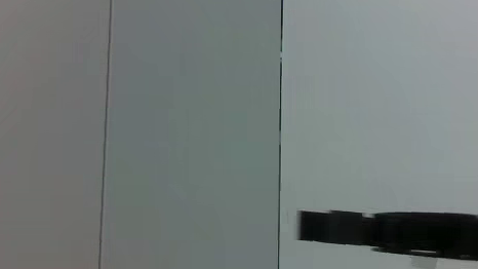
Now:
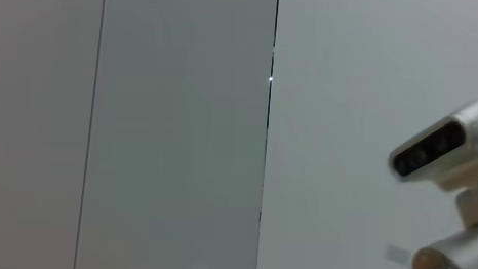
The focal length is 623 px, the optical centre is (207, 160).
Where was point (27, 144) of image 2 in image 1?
[41, 184]
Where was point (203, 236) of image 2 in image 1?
[224, 258]
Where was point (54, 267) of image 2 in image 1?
out of view
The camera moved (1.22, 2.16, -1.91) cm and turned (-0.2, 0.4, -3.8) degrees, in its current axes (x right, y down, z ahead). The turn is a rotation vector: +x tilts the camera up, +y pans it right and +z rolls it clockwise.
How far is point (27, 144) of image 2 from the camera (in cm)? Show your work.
Match in image 1: (41, 184)
Lens distortion: small
With the camera's turn undone = (41, 184) rotated by (0.2, -0.4, 3.8) degrees = (35, 171)
Disparity in y = 171 - 144 = 27 px
Pixels from centre = 171 - 160 = 11 px
Depth = (focal length * move down - pixels from centre * move ahead) / disparity = (623 * 2.16 - 11 * (-1.91)) / 27 = (1345.68 - (-21.01)) / 27 = 1366.69 / 27 = 50.6 cm
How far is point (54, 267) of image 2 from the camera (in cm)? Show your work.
Match in image 1: out of view, so can't triangulate
Depth by eye: about 54.3 cm
